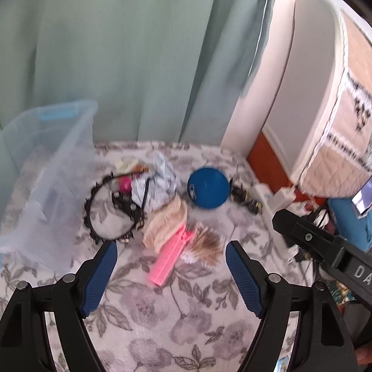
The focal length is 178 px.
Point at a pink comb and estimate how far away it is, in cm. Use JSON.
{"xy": [171, 258], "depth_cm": 26.2}
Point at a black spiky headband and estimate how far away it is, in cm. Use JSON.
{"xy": [111, 212], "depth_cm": 32.6}
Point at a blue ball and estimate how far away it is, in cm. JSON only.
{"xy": [208, 187], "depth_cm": 30.5}
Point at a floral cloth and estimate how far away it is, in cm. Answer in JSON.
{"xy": [165, 315], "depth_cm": 22.2}
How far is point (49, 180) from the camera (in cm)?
15.6
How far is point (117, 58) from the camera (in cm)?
26.3
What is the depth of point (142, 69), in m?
0.29
